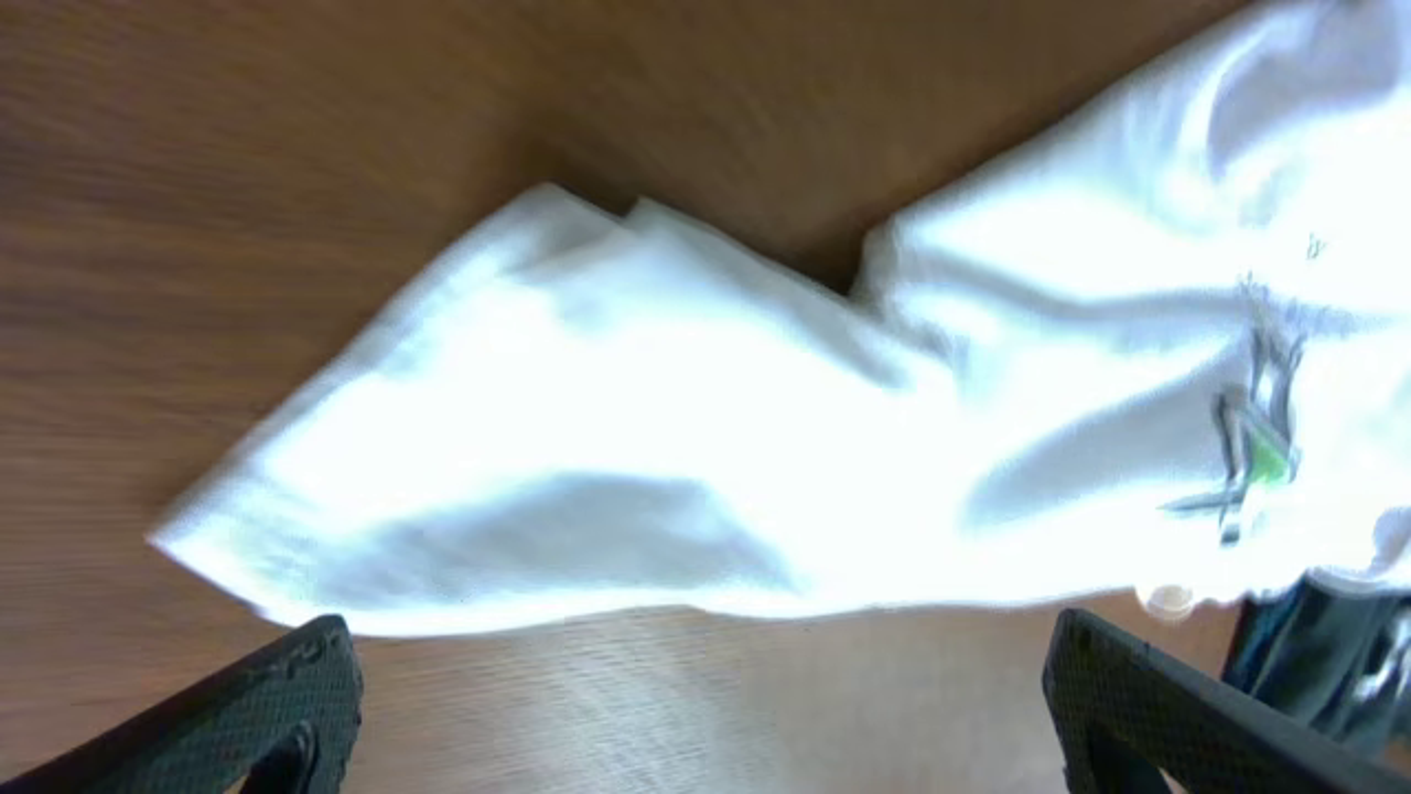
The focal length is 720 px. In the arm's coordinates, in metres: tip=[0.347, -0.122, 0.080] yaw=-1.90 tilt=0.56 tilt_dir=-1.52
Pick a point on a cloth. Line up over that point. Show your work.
Cloth: at (620, 426)
Spot straight below the gripper: (510, 453)
Gap right in the picture ≈ 0.027 m
Gap up in the picture ≈ 0.004 m
Picture right, in the arm's axes = (cos(yaw), sin(yaw)) = (cos(-1.90), sin(-1.90)) = (-0.323, -0.946)
Picture up, in the arm's axes = (-sin(yaw), cos(yaw)) = (0.946, -0.323)
Move = gap right × picture right + gap up × picture up = 0.027 × (-0.323, -0.946) + 0.004 × (0.946, -0.323) = (-0.005, -0.027) m
Goal = tip + move = (0.347, -0.122) + (-0.005, -0.027) = (0.342, -0.149) m
Length of the move = √((-0.005)² + (-0.027)²) = 0.027 m
Lined up before moving (within 0.02 m)? 0.027 ≥ 0.02, so no
